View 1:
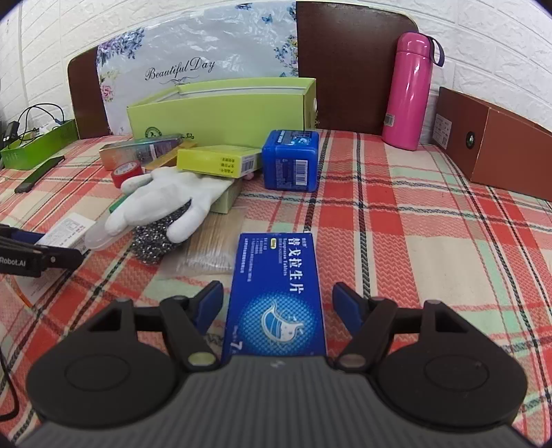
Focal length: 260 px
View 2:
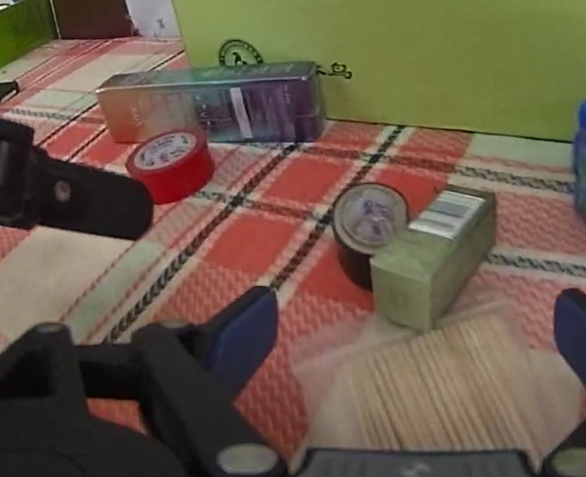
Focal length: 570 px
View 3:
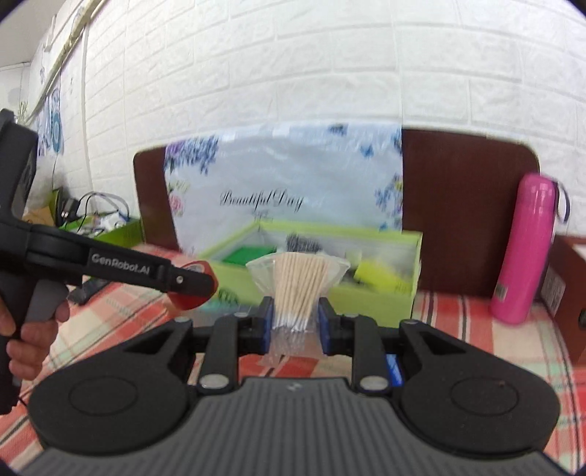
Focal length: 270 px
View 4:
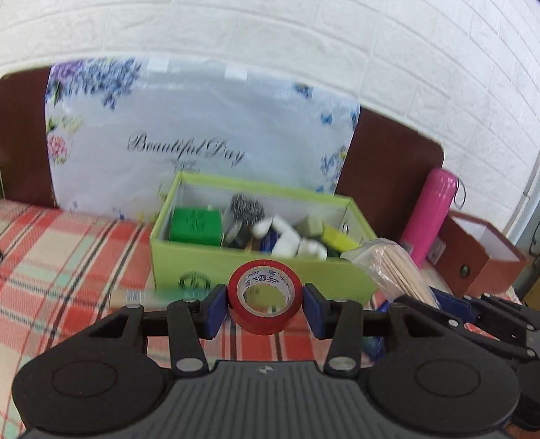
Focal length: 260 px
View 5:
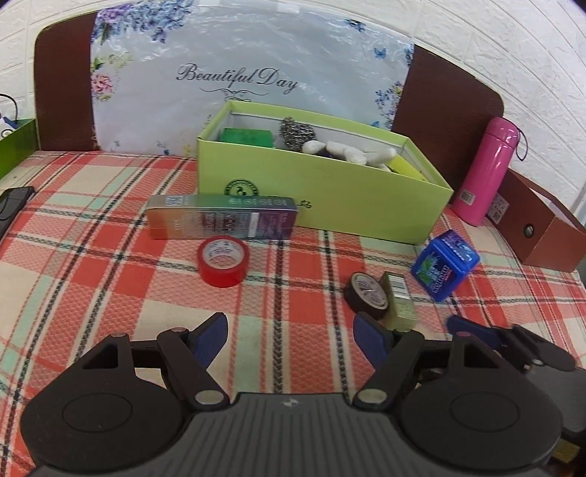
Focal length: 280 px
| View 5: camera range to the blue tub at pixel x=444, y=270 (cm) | 26 |
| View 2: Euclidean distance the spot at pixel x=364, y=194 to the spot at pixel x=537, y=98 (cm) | 10 |
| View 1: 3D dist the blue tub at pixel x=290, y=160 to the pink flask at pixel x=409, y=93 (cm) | 24 |
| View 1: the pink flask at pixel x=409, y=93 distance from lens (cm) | 32 |
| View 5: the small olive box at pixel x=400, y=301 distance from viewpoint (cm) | 23 |
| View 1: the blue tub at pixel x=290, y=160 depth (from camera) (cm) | 26 |
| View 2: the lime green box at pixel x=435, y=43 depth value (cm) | 26 |
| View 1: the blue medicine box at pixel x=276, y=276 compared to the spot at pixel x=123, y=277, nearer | blue medicine box at pixel x=276, y=276 |
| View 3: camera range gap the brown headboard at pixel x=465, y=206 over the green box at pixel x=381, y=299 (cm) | 8 |
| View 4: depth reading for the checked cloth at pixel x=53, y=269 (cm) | 25 |
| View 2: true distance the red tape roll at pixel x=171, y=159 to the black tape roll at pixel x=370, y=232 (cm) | 13 |
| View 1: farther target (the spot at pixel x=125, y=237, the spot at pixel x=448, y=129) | spot at pixel x=448, y=129 |
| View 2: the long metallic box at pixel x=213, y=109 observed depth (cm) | 32 |
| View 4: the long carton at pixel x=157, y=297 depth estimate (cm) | 24 |
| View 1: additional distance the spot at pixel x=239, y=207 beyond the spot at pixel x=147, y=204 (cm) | 9 |
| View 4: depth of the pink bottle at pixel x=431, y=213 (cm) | 40 |
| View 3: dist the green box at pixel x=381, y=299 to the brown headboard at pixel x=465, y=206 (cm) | 20 |
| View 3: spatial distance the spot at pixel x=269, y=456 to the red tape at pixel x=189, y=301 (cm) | 15 |
